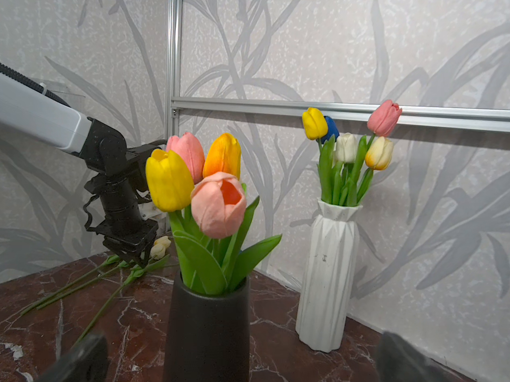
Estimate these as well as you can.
Q1. which way to nudge the arm for the yellow tulip located at column 169, row 178, left or right
A1. left

Q2. Please say whether the white vase lies to the right of the robot's hand.
A2. yes

Q3. Report the depth value at the yellow tulip located at column 169, row 178.
A3. about 20.0 centimeters

Q4. How far does the white vase lie from the point of view of this shot?
A4. about 44.7 centimeters

